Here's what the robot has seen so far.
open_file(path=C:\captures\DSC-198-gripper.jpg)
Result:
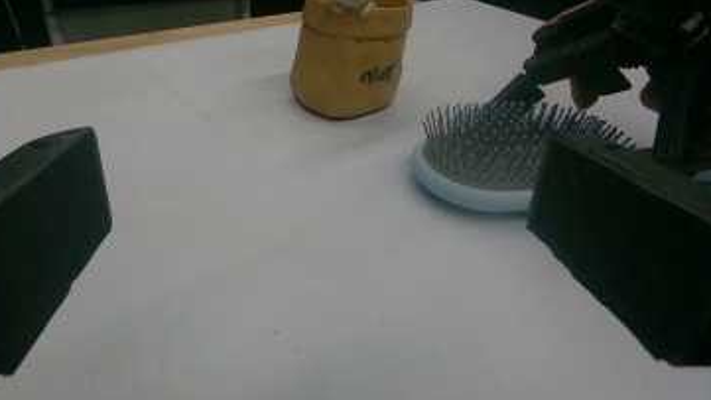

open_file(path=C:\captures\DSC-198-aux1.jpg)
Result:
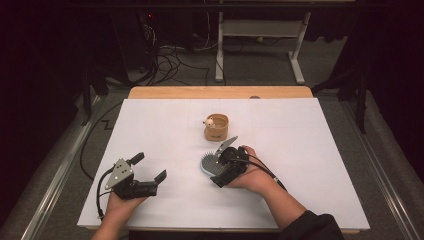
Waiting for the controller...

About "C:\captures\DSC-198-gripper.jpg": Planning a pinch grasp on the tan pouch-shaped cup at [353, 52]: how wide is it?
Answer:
7.5 cm
